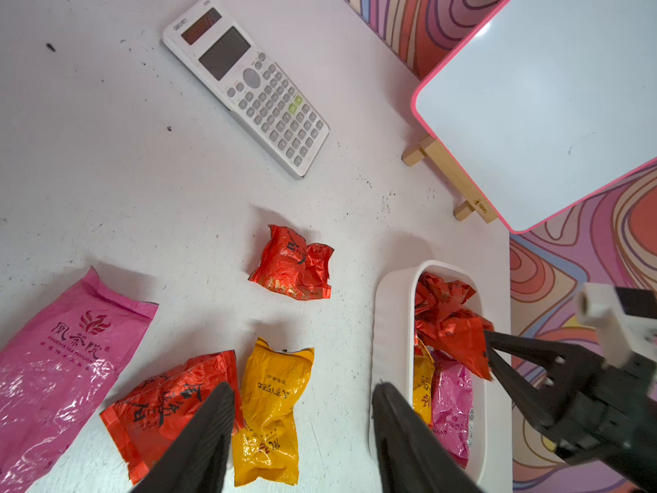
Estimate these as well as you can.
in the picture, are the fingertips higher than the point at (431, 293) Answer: No.
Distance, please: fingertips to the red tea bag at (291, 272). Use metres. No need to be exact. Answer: Right now, the red tea bag at (291, 272) is 0.16 m from the gripper tips.
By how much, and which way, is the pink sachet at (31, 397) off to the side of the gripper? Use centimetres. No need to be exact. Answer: With respect to the gripper tips, the lateral displacement of the pink sachet at (31, 397) is 15 cm to the left.
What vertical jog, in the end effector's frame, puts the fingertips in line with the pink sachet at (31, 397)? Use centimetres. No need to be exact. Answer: The up/down move of the end effector in its own frame that lines it up with the pink sachet at (31, 397) is 5 cm down.
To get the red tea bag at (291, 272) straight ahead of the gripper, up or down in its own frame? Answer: For pointing at the red tea bag at (291, 272), the required vertical shift in the tool frame is down.
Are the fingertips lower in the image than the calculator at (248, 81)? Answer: Yes.
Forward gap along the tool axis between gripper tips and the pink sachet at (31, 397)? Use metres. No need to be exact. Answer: The approach-axis offset between the TCP and the pink sachet at (31, 397) is 0.04 m.
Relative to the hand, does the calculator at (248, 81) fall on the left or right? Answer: Relative to my fingers, the calculator at (248, 81) is on my left.
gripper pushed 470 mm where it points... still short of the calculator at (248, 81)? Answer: No
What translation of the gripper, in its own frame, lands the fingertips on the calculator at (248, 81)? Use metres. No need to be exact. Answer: Using the gripper's own axes, the move from the fingertips to the calculator at (248, 81) is 0.05 m to the left, 0.10 m up and 0.25 m forward.
